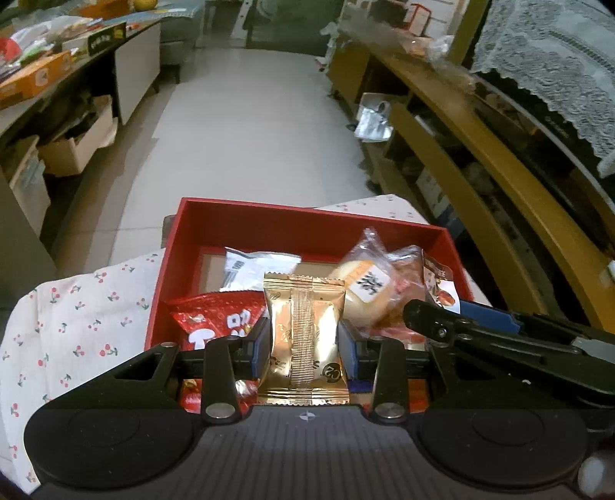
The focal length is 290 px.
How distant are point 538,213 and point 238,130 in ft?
3.221

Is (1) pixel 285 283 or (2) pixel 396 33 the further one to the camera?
(2) pixel 396 33

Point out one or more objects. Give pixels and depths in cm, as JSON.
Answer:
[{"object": "white cherry-print cloth", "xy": [77, 315], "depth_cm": 21.2}, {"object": "gold foil snack packet", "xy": [304, 330], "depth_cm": 15.2}]

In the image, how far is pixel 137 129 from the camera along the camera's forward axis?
0.877 metres

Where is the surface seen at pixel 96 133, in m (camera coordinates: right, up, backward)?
(-0.553, 0.331, -0.549)

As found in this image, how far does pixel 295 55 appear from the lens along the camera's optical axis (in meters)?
1.866

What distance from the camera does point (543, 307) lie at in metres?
0.310

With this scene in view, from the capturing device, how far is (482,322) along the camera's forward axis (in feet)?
0.549

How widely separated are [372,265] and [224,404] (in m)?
0.205

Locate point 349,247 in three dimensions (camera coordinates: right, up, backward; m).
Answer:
(0.047, 0.013, -0.312)

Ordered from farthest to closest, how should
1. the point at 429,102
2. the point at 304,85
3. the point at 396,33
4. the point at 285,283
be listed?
the point at 304,85 → the point at 396,33 → the point at 429,102 → the point at 285,283

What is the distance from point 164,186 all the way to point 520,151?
89.3 cm

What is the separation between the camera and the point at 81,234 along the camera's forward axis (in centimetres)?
57.5

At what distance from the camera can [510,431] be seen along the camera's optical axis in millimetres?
43

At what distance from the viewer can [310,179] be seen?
0.879 m

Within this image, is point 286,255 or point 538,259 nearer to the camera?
point 286,255

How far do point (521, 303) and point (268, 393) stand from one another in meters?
0.401

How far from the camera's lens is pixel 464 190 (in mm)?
461
